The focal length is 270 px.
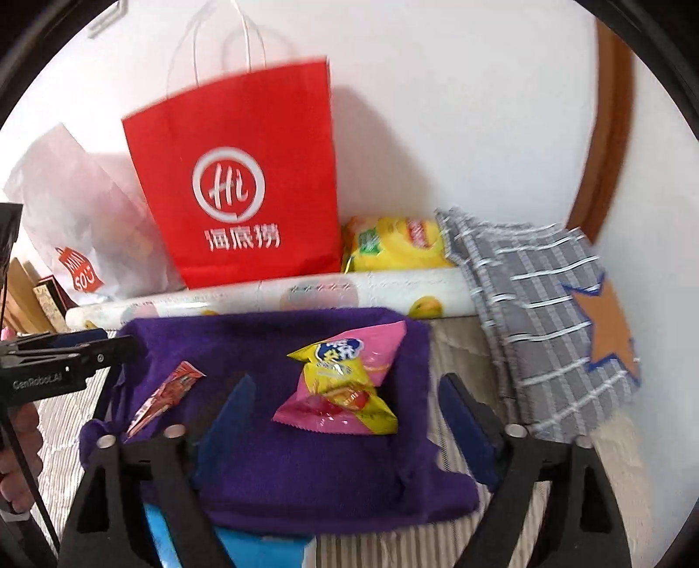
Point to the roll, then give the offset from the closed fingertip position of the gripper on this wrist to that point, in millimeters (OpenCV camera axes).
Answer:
(279, 297), offset (-70, -43, 151)

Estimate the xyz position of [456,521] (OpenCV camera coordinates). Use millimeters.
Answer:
(92, 178, 152)

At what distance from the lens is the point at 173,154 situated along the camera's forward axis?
0.668 ft

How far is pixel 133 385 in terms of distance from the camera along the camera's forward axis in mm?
235

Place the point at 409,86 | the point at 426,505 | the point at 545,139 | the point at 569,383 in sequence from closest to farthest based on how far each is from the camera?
the point at 426,505, the point at 569,383, the point at 409,86, the point at 545,139

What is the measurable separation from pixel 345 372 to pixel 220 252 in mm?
218

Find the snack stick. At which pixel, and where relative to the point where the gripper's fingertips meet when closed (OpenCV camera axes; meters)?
(166, 393), offset (-0.180, 0.054, 0.086)

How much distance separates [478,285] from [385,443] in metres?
0.199

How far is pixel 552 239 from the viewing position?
307 mm

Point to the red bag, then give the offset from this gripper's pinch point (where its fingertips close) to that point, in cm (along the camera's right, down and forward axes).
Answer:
[245,184], offset (-10.1, -15.6, 10.9)

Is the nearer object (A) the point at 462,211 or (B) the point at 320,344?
(B) the point at 320,344

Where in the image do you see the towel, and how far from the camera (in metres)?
(271, 471), 0.188 metres

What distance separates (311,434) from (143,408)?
0.549 ft

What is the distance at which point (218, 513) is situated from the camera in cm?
14.4

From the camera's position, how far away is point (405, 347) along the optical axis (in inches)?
9.44

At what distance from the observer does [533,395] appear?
185 mm

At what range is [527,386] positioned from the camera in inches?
7.47

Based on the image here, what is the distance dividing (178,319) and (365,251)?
0.792 feet

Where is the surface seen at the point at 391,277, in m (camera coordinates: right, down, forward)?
(0.052, -0.029, 0.293)

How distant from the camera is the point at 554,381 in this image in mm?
199

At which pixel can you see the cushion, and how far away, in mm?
(550, 323), 245 mm
